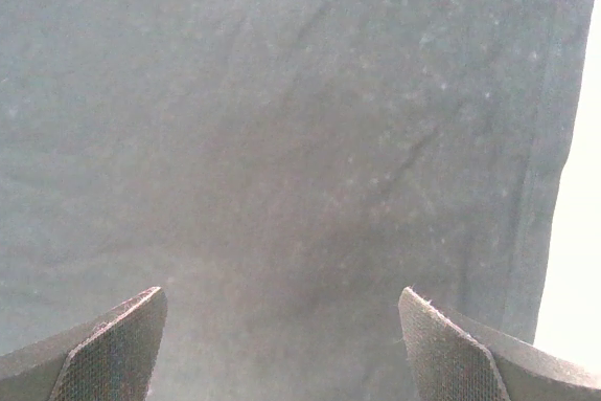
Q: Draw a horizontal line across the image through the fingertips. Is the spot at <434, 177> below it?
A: no
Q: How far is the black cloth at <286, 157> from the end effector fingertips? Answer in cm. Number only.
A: 14.0
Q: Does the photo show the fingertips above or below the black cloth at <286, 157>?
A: below
